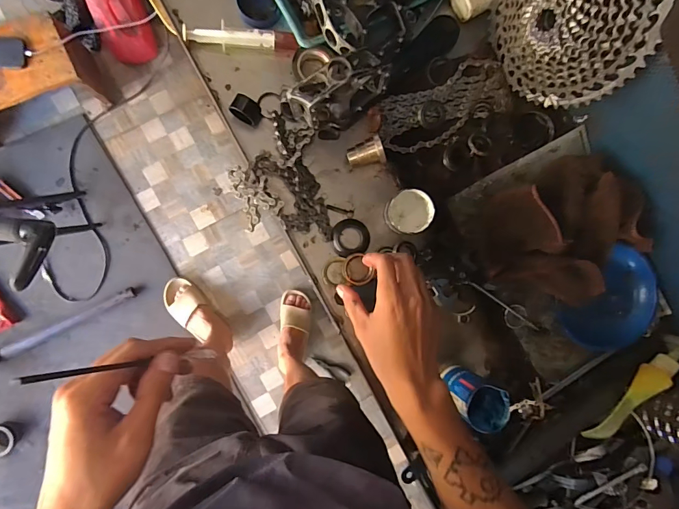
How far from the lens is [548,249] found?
490mm

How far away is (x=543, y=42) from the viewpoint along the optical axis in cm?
42.7

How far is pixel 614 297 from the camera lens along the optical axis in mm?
544

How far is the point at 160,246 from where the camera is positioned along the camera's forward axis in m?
1.317

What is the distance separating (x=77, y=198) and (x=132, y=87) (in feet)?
1.352

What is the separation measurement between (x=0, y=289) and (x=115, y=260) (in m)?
0.328

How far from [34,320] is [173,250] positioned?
17.94 inches

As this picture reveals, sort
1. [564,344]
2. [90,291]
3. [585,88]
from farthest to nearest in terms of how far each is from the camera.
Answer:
1. [90,291]
2. [564,344]
3. [585,88]

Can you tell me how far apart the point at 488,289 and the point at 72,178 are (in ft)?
4.369

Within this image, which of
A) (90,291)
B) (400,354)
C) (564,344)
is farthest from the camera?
(90,291)

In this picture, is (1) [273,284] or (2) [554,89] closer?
(2) [554,89]

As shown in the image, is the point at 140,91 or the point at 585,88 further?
the point at 140,91

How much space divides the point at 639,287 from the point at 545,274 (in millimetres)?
147

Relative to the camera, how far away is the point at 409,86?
0.509 meters

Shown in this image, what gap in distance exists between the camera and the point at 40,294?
1.201 m

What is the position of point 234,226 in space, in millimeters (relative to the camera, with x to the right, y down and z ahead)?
(-356, -93, 1318)

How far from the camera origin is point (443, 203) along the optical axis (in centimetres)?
51.8

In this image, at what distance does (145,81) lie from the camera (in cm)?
131.1

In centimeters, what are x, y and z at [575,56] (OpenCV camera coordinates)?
(25.8, -21.6, 42.6)

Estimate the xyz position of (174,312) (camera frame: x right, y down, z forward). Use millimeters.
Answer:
(-551, 195, 1301)

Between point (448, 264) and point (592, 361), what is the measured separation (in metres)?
0.236

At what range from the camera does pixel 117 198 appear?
1.279 metres

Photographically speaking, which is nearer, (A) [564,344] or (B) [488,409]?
(B) [488,409]
